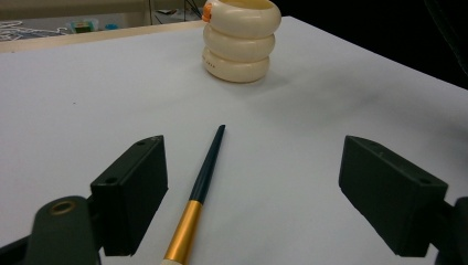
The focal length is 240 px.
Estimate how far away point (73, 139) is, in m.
0.23
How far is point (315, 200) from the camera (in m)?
0.22
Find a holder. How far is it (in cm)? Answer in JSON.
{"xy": [237, 42], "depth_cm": 30.7}
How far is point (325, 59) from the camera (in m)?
0.47
